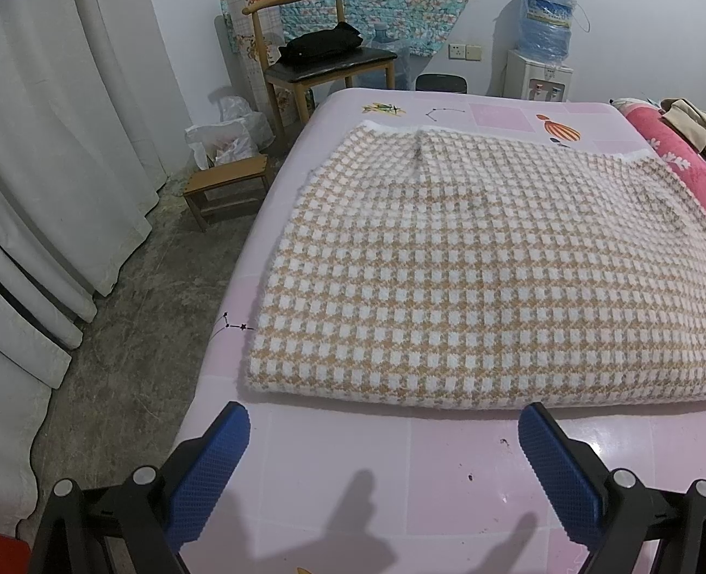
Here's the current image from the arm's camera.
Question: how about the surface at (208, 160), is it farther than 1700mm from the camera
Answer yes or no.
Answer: No.

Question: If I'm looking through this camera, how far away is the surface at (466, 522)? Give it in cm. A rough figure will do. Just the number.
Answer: 16

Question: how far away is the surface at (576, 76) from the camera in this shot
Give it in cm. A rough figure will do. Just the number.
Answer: 118

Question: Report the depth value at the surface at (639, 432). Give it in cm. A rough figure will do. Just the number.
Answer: 16

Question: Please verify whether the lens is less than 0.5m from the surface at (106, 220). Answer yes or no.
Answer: No.

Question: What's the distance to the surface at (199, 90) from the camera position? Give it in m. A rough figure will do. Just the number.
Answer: 1.21

